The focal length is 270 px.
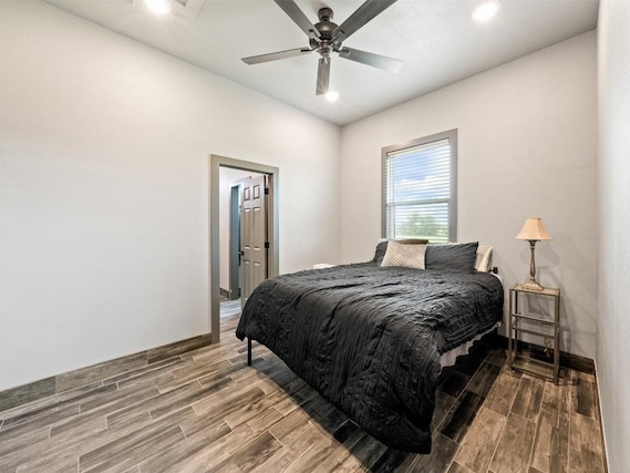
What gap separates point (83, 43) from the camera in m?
2.37

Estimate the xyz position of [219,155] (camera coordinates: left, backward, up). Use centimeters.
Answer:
(110, -318, 94)

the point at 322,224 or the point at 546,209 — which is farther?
the point at 322,224

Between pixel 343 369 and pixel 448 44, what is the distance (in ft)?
9.94

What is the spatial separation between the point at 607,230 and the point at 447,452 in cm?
159

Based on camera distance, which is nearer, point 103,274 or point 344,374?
point 344,374

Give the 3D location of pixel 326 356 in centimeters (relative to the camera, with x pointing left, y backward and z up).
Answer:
(-8, -174, -77)

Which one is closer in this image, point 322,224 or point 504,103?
point 504,103

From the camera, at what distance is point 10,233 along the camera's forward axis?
207cm

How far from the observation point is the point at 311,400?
80.4 inches

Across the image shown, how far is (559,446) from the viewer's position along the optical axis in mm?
1539

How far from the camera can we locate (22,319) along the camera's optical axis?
2120mm

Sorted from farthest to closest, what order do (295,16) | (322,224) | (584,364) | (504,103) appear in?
1. (322,224)
2. (504,103)
3. (584,364)
4. (295,16)

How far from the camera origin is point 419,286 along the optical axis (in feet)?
7.24

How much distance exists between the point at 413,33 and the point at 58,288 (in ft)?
12.3

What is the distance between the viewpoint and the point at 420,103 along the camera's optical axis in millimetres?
3593

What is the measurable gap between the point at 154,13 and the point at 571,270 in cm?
431

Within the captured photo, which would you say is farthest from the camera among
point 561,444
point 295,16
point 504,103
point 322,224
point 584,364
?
point 322,224

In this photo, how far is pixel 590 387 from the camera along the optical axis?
212 centimetres

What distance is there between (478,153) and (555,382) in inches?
92.0

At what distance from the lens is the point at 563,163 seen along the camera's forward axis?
8.18 ft

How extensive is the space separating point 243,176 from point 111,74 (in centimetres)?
243

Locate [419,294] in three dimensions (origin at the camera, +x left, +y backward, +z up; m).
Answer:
(-0.76, -1.95, -0.42)
